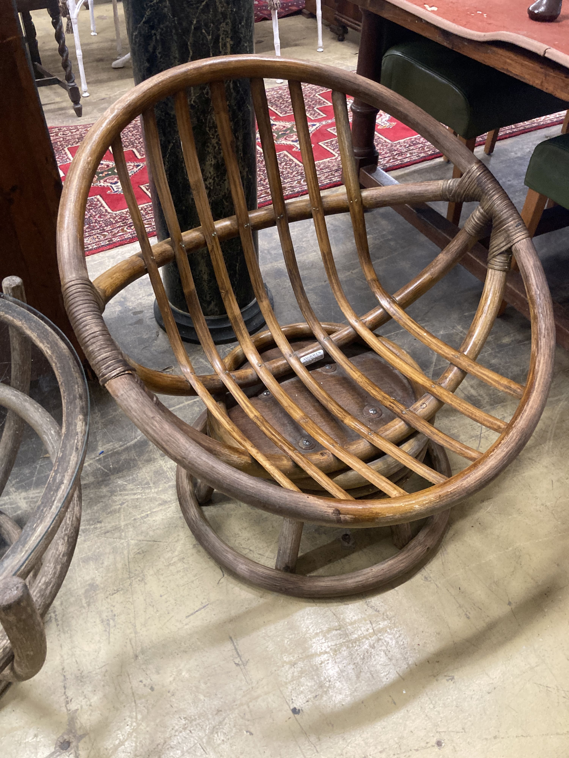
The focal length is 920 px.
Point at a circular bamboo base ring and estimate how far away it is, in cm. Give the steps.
Pixel: (310, 582)
Edges: (196, 539), (433, 553)
Apparent size = √((433 - 196)² + (553 - 539)²) = 237 px
True size ≈ 45.7 cm
Depth = focal length × true size / apparent size = 920 × 45.7 / 237 = 177.4 cm
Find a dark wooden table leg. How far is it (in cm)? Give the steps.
Pixel: (360, 107)
Edges: (362, 167), (371, 13)
Apparent size = √((371 - 362)² + (167 - 13)²) = 154 px
True size ≈ 42.6 cm
Depth = focal length × true size / apparent size = 920 × 42.6 / 154 = 254.5 cm
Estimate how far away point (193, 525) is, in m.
1.825
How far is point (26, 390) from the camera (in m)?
1.507
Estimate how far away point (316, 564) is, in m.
1.826
